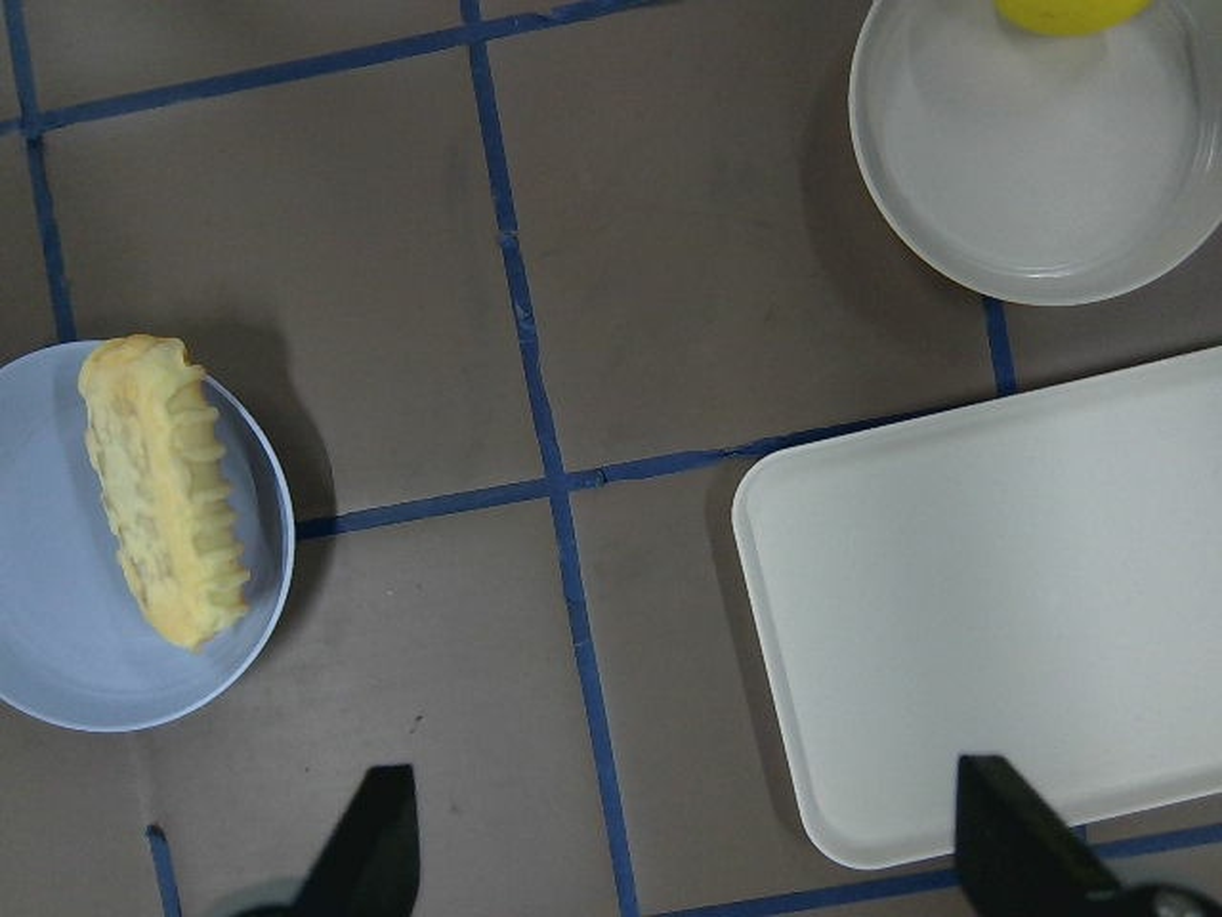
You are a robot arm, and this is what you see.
**With the gripper opened to 10 centimeters, will the bread fit between the fingers? Return a boolean.**
True

